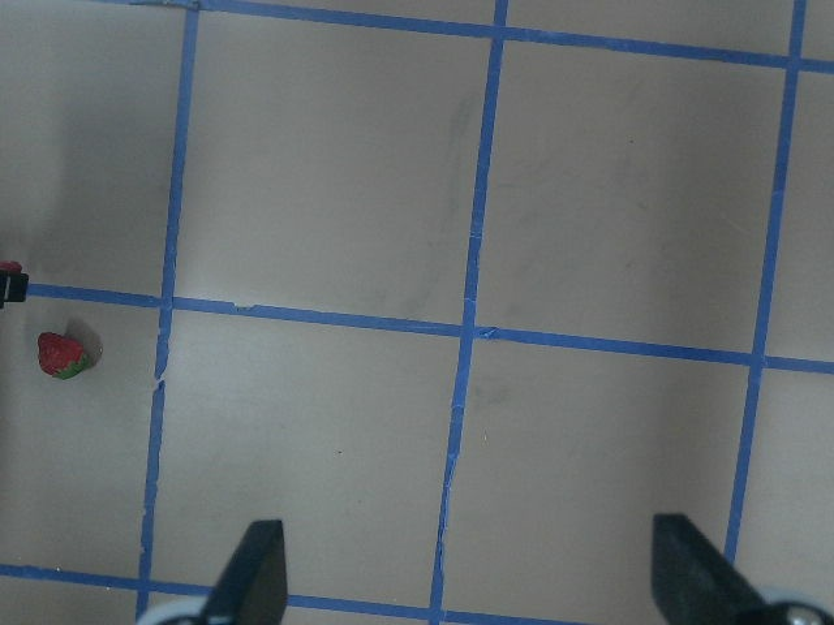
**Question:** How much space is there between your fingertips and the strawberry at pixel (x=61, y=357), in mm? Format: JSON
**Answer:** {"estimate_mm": 413}

